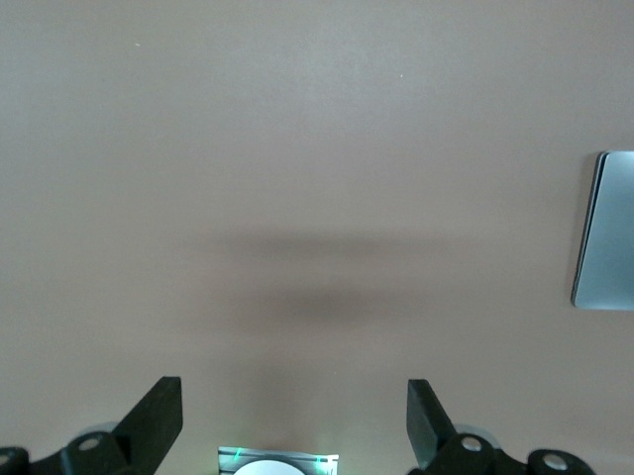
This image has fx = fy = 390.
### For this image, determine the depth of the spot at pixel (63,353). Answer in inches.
23.1 inches

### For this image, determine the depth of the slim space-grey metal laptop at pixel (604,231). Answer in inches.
19.4 inches

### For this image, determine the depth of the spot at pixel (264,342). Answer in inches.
22.2 inches

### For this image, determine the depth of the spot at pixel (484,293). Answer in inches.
20.7 inches

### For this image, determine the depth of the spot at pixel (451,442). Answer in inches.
4.2 inches

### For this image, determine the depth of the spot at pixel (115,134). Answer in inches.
19.6 inches

